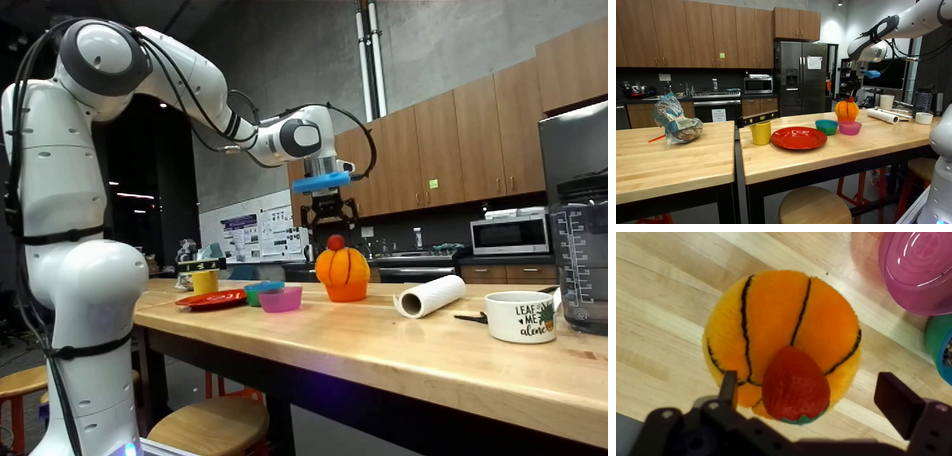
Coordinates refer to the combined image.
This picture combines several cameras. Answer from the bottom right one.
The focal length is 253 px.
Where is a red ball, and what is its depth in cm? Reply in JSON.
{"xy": [795, 385], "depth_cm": 14.8}
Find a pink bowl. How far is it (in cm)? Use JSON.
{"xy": [926, 270], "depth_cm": 27.5}
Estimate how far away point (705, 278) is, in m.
0.285
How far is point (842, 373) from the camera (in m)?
0.189
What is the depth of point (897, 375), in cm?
35.0
